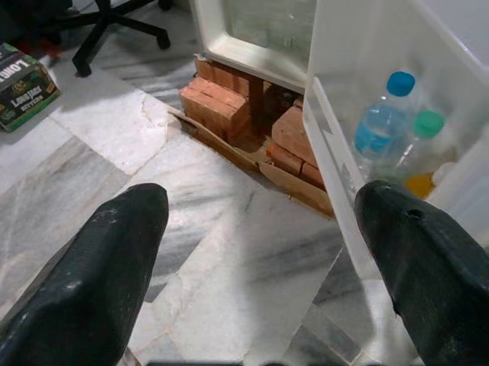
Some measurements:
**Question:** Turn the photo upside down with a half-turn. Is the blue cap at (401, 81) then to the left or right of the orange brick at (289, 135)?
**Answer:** left

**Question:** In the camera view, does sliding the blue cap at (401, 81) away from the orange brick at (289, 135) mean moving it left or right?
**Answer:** right

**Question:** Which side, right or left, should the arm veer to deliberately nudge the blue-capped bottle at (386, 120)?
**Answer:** right

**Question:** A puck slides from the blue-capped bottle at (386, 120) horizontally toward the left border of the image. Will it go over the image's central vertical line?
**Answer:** yes

